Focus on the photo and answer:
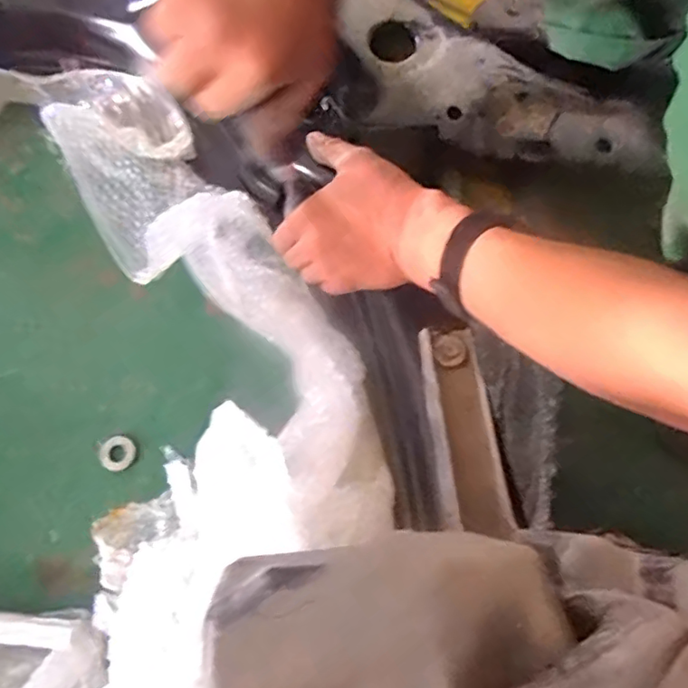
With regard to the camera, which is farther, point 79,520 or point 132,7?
point 132,7

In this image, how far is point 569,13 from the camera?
0.52 metres

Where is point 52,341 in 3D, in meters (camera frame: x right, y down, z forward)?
(-0.261, -0.002, 0.525)

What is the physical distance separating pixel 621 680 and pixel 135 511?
0.34 m

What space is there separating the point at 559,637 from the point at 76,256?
51.7cm

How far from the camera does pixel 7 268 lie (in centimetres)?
55.4

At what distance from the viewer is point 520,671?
20.3 centimetres

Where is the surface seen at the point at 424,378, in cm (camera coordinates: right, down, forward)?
(5.6, 2.5, 41.2)

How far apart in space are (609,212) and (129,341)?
445 mm

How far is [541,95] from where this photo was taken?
0.53 m

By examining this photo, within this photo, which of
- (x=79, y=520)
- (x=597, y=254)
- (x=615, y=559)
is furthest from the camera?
(x=79, y=520)

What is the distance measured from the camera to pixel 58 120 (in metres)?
0.53

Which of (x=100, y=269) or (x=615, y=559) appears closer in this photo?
(x=615, y=559)

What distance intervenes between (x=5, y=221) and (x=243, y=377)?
29.1 cm

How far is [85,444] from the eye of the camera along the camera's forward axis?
1.631 ft

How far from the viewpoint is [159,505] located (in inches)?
17.19

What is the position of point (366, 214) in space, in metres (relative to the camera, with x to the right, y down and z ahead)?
(0.016, -0.093, 0.421)

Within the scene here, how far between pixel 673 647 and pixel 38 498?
46.6 centimetres

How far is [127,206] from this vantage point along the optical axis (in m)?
0.53

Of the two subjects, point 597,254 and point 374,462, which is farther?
point 374,462

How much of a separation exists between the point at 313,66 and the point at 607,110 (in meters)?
0.34

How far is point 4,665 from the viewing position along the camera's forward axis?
0.43m

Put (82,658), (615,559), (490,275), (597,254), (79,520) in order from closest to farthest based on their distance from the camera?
(615,559) → (597,254) → (490,275) → (82,658) → (79,520)
